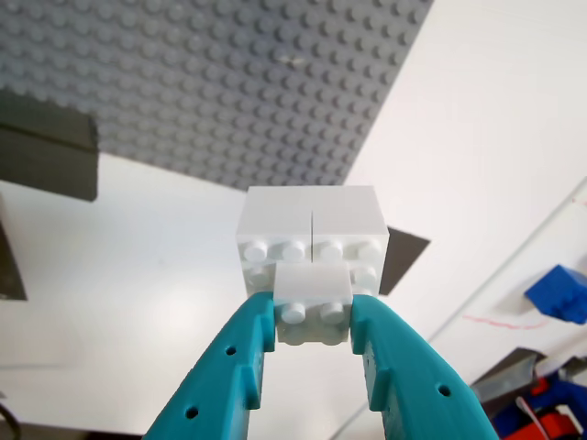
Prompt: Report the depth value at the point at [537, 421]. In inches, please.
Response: 10.6 in.

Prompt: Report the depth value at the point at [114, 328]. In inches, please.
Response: 8.4 in.

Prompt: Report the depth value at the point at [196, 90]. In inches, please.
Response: 5.1 in.

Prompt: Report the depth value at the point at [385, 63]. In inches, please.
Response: 5.2 in.

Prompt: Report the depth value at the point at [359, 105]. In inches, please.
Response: 5.5 in.

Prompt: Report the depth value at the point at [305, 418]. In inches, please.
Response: 12.2 in.

